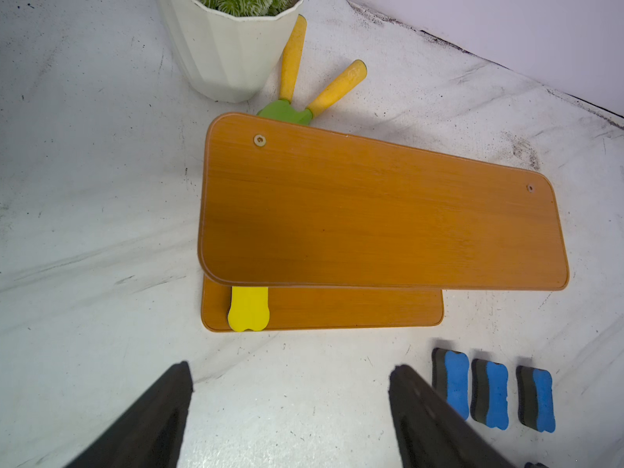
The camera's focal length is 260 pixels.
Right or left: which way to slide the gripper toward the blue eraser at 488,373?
right
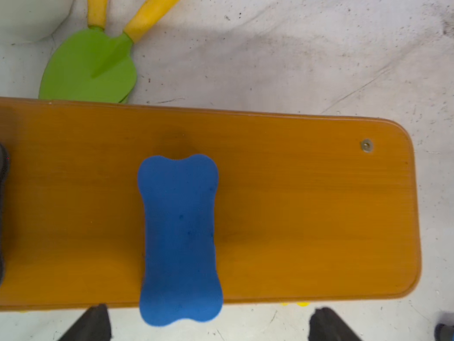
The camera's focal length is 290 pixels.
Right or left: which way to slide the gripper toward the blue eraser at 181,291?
left
